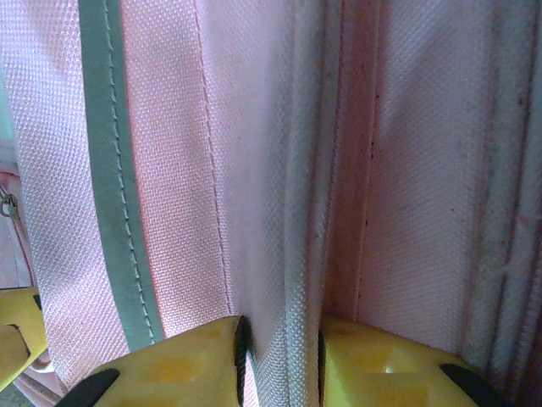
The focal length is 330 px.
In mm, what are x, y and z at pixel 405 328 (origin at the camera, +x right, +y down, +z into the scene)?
(30, 29, 75)

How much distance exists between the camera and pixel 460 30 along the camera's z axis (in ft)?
0.185

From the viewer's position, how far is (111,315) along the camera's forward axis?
0.116 m

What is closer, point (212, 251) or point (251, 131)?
point (251, 131)

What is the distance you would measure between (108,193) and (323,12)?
0.250 ft

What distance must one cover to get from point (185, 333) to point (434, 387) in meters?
0.053

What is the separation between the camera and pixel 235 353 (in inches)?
2.85

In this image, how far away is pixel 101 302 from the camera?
0.116m

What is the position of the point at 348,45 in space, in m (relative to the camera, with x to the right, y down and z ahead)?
(0.015, -0.031, 0.064)

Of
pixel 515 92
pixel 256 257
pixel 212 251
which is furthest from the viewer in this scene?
pixel 212 251

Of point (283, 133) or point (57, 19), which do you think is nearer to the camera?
point (283, 133)

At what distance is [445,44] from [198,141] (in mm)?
63

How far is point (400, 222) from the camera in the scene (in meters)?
0.070

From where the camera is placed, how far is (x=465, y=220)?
6.3 cm

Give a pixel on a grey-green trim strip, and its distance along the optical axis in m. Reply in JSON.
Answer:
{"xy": [113, 170], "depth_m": 0.096}

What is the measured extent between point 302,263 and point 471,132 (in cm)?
4.1

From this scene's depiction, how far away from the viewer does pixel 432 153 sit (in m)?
0.064

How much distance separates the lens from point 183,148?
0.311ft
